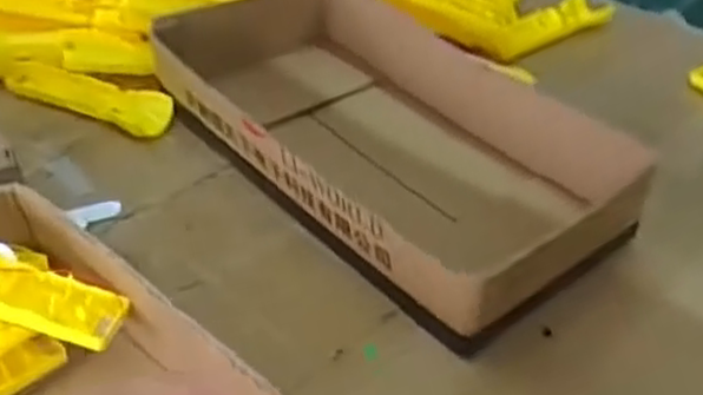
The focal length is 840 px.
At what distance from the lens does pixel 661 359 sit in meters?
0.572

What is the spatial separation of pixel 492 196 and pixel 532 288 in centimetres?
13.6

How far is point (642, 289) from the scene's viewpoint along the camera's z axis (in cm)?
62.0

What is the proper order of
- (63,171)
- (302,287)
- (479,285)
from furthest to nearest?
(63,171), (302,287), (479,285)

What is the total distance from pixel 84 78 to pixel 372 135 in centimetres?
27.1

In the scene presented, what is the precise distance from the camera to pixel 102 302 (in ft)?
1.724

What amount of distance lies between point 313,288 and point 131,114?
0.849 feet

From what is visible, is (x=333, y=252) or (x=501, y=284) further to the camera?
(x=333, y=252)

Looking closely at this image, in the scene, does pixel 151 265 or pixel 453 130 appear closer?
pixel 151 265

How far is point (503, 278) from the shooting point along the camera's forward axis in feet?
1.770

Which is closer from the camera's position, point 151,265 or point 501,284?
point 501,284

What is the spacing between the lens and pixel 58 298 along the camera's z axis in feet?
1.685

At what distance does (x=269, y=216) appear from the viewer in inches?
26.47

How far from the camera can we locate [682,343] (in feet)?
1.914

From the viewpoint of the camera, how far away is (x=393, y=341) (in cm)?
58.4

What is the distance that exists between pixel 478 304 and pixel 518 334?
0.233ft

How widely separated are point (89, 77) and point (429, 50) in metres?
0.316

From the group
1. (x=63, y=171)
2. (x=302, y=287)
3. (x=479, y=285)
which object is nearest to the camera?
(x=479, y=285)

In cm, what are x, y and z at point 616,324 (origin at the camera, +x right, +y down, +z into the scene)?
(19.2, 9.2, 59.7)

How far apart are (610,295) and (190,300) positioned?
311mm

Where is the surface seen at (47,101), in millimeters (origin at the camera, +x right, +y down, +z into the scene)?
(-275, -86, 771)

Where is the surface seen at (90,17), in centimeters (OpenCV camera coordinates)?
(-25.1, -17.3, 82.1)

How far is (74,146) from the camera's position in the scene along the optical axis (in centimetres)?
73.1
